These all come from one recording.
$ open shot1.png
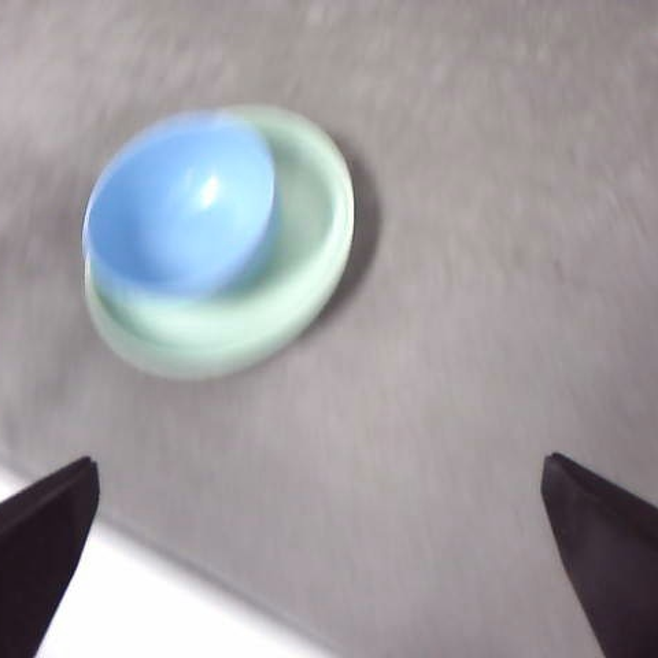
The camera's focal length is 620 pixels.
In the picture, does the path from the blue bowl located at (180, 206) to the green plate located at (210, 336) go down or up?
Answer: Down
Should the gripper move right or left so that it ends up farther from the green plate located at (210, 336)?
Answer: Right
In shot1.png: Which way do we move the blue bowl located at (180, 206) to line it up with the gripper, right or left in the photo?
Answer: Right
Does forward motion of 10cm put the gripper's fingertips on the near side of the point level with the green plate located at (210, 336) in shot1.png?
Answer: Yep
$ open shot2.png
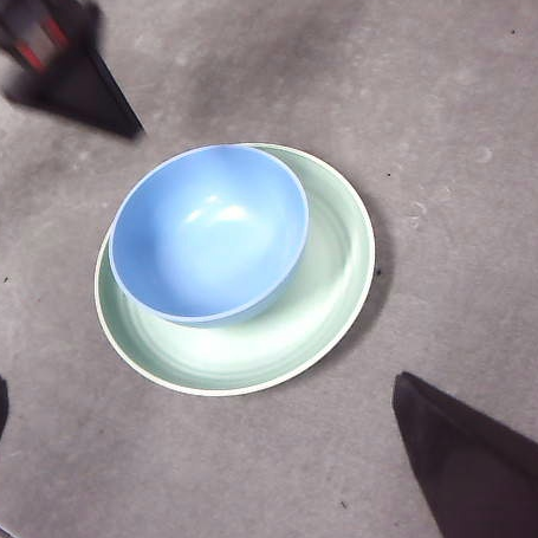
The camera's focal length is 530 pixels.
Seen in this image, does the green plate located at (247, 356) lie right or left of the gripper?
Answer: Right
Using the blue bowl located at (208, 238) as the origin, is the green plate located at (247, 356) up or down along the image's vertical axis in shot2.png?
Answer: Down
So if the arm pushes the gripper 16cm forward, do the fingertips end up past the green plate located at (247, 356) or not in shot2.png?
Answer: Nope
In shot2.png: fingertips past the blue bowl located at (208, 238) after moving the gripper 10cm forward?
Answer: Nope
